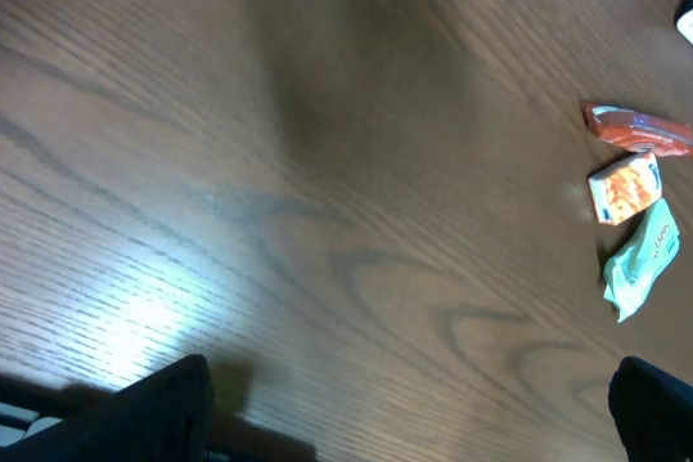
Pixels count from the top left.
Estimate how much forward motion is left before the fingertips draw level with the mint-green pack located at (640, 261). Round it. 32 centimetres.
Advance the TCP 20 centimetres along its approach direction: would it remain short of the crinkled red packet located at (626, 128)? Yes.
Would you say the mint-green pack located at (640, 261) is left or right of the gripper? Right.
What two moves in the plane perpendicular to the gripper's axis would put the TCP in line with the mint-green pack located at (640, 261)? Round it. 25 centimetres right, 16 centimetres down.
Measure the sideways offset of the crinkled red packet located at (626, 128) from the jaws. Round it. 21 centimetres right.
